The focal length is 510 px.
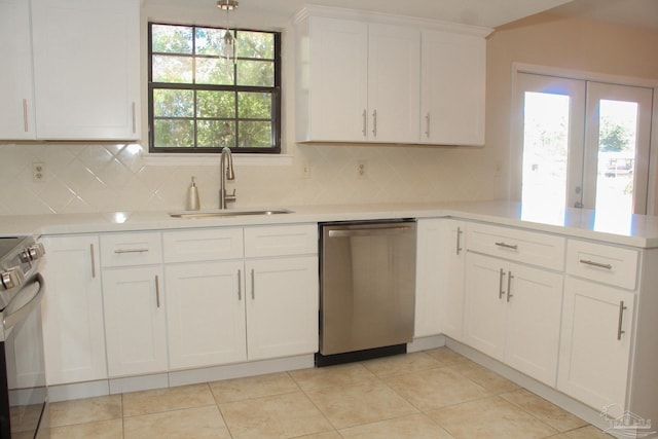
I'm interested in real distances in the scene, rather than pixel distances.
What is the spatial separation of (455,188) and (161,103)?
2.19 meters

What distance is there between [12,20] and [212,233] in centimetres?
141

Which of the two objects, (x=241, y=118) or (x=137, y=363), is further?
(x=241, y=118)

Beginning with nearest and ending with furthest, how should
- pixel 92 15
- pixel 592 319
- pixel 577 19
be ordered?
pixel 592 319, pixel 92 15, pixel 577 19

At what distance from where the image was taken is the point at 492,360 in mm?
2877

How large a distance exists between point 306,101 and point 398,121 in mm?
617

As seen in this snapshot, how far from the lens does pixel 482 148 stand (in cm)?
396

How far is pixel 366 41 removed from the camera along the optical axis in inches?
125

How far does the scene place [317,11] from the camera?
304 cm

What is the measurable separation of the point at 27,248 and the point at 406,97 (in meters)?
2.34

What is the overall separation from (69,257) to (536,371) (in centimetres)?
229

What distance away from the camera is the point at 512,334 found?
8.63ft

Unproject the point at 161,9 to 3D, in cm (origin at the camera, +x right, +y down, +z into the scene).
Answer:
(-100, -125, 304)

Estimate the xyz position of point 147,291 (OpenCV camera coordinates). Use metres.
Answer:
(-0.90, 0.36, 2.53)

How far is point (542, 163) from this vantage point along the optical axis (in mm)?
4191

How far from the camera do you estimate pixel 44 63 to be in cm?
255

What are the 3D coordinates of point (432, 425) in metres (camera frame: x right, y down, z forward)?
(0.46, 0.92, 2.29)

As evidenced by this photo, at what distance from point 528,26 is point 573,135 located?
0.97m

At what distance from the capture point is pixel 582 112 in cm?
430

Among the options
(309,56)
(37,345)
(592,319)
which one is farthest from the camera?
(309,56)

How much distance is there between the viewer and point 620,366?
2.05 metres

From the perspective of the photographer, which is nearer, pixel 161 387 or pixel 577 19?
pixel 161 387

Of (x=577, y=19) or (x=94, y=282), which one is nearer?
(x=94, y=282)
